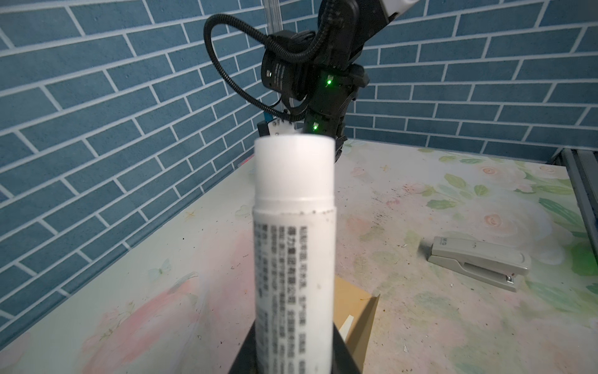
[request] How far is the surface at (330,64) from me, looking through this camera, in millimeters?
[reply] 246 mm from the camera.
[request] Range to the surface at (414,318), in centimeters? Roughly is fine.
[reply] Its depth is about 28 cm.
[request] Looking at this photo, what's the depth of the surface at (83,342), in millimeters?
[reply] Estimated at 331 mm.
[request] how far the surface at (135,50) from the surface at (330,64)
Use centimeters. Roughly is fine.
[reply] It comes to 41 cm.
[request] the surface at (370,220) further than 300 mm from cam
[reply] yes
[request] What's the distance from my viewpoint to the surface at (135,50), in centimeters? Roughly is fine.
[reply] About 41 cm from the camera.
